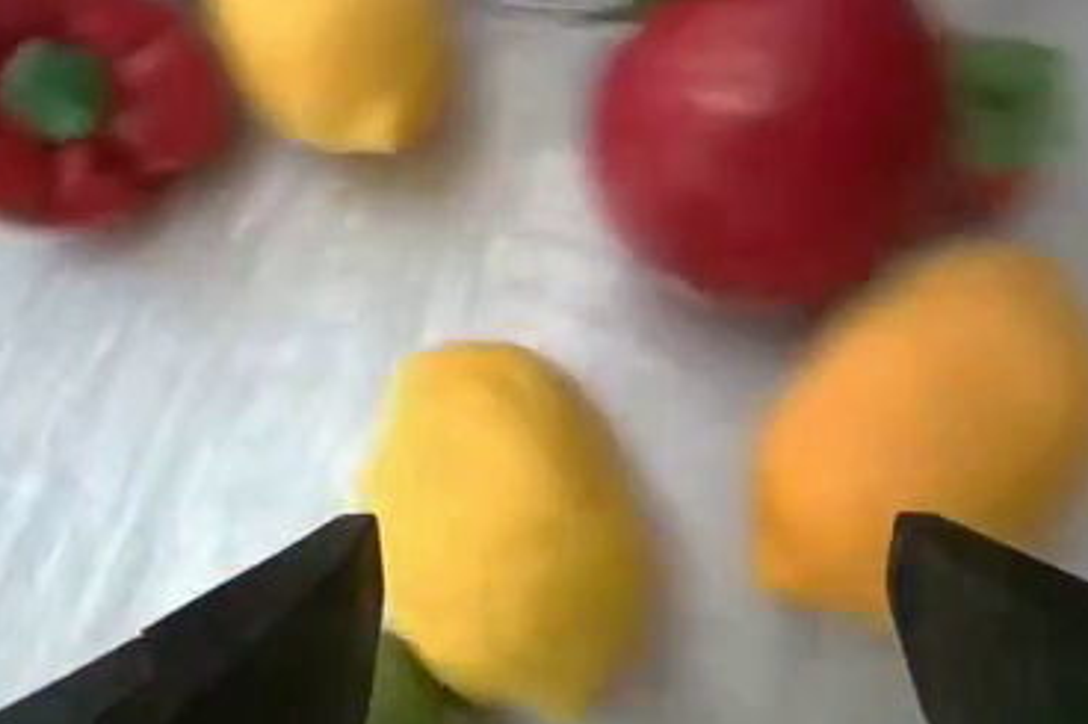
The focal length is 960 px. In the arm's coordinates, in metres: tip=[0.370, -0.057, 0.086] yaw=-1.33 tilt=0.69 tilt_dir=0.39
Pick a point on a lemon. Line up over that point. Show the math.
Lemon: pixel (512, 521)
Spot straight below the gripper: (646, 613)
Offset right in the image: about -0.020 m
Offset up in the image: about 0.013 m
Image right, in the arm's axes = (cos(yaw), sin(yaw)) = (cos(-1.33), sin(-1.33)) = (0.238, -0.971)
Image up, in the arm's axes = (-sin(yaw), cos(yaw)) = (0.971, 0.238)
Move = offset right * image right + offset up * image up = -0.020 * (0.238, -0.971) + 0.013 * (0.971, 0.238) = (0.008, 0.023) m
Target = tip + move = (0.370, -0.057) + (0.008, 0.023) = (0.378, -0.034) m
Length of the move = sqrt(0.008^2 + 0.023^2) = 0.024 m
Lined up to begin with (within 0.02 m)? 0.024 >= 0.02, so no
